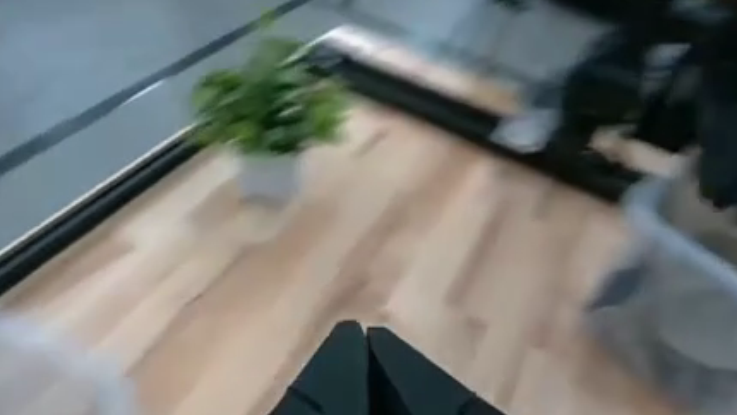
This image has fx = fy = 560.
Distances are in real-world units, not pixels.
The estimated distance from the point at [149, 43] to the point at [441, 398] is 103.3 inches.
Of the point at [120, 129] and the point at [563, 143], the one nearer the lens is the point at [563, 143].
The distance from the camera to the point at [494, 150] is 29.5 inches.
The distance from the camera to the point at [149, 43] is 94.4 inches.
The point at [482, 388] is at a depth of 18.6 inches.
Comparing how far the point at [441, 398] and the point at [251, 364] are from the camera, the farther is the point at [251, 364].
